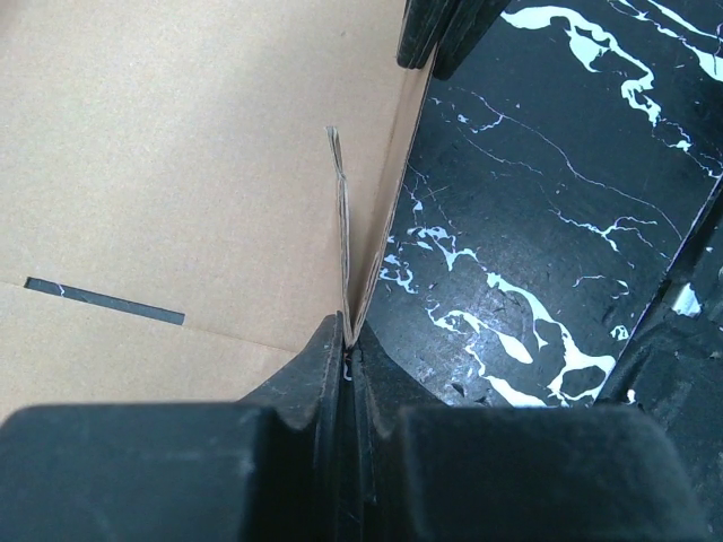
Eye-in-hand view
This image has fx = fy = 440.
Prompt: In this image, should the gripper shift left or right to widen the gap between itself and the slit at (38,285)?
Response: right

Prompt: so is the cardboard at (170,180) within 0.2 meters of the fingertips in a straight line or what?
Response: yes

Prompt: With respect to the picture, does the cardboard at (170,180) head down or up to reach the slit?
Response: down

